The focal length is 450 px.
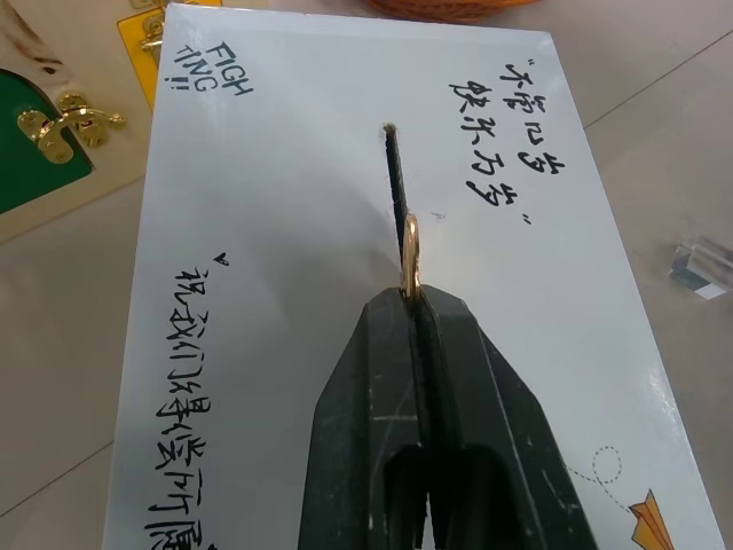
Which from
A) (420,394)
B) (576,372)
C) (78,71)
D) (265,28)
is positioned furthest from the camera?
(78,71)

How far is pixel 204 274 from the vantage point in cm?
9.7

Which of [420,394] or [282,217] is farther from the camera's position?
[282,217]

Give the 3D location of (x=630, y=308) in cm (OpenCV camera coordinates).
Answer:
(6.7, 0.8, 11.4)

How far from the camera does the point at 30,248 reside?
219 mm

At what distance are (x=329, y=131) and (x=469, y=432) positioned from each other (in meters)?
0.087

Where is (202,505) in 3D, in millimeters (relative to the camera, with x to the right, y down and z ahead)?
(-29, 40, 78)

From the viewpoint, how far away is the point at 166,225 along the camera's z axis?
0.100 m

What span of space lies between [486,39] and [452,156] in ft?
0.171

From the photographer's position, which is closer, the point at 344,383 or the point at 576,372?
the point at 344,383

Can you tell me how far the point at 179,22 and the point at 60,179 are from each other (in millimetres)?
123

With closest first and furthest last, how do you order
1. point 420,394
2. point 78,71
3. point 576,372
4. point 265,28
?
point 420,394
point 576,372
point 265,28
point 78,71

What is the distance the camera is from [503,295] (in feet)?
0.349

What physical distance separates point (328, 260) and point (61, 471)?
168 millimetres

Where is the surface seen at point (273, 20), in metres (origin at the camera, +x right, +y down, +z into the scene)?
(-0.027, -0.075, 0.131)

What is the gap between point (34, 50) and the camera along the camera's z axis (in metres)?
0.157

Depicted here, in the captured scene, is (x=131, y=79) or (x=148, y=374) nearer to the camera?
(x=148, y=374)

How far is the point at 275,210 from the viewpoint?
0.106 meters

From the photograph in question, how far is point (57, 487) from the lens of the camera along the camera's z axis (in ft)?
0.612

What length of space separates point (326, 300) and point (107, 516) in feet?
0.177

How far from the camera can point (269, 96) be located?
0.392 ft

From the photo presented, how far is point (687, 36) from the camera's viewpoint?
1.208 ft
